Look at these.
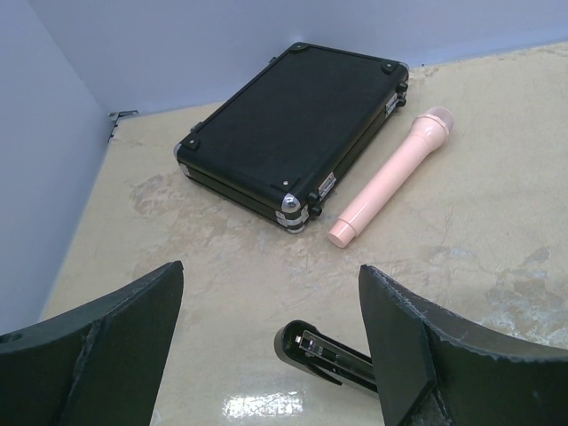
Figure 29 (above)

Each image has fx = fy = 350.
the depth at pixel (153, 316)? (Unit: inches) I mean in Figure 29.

Pixel (153, 316) sits about 4.4in away.

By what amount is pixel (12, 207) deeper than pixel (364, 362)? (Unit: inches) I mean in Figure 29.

by 7.4in

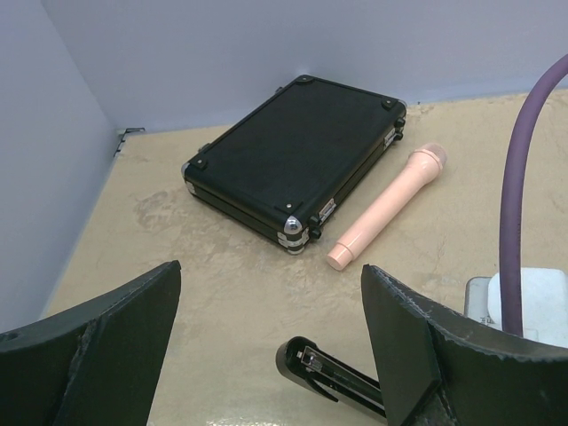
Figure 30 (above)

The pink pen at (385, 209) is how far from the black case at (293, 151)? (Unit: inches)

They're about 5.8in apart.

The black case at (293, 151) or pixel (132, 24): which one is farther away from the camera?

Pixel (132, 24) is more distant.

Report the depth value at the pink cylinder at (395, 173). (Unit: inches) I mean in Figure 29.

The camera is 16.1in from the pink cylinder at (395, 173).

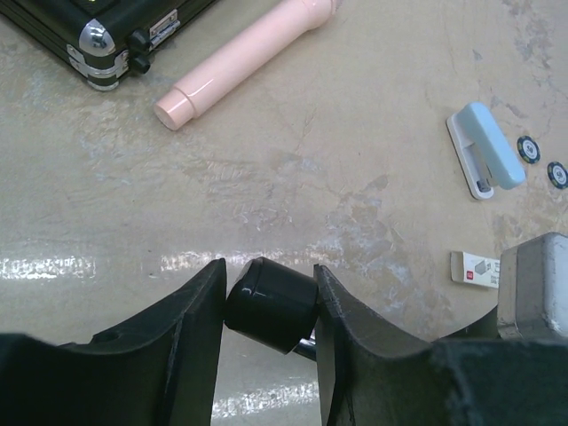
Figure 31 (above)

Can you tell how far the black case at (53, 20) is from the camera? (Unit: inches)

The camera is 8.5in from the black case at (53, 20).

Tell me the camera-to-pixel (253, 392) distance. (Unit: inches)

10.0in or so.

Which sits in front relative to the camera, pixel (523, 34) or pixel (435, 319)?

That would be pixel (435, 319).

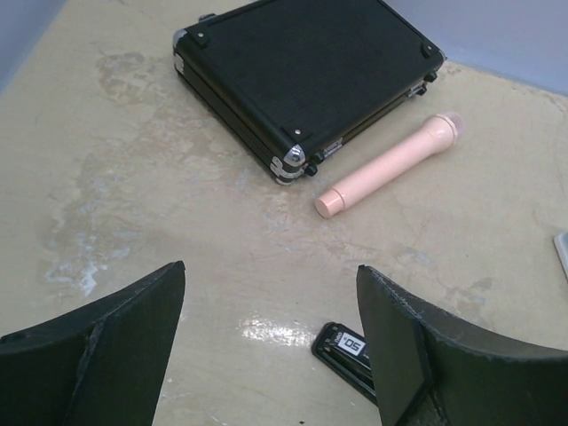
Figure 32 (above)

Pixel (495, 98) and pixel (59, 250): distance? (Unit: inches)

About 24.6in.

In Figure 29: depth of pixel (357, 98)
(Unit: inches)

It's about 18.0in away.

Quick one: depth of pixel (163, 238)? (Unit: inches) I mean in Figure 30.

18.9in.

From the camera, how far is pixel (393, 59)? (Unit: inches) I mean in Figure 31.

Maybe 15.9in.

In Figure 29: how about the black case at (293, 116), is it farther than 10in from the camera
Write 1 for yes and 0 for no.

1

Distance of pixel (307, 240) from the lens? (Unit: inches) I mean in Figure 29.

About 16.2in.

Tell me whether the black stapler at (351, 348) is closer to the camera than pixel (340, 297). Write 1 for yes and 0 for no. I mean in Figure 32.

1

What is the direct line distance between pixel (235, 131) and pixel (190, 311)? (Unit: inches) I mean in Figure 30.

Around 10.5in.

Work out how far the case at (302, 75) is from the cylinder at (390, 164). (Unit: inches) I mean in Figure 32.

About 5.6in apart.

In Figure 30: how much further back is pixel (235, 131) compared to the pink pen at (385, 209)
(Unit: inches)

It's 3.5in deeper.

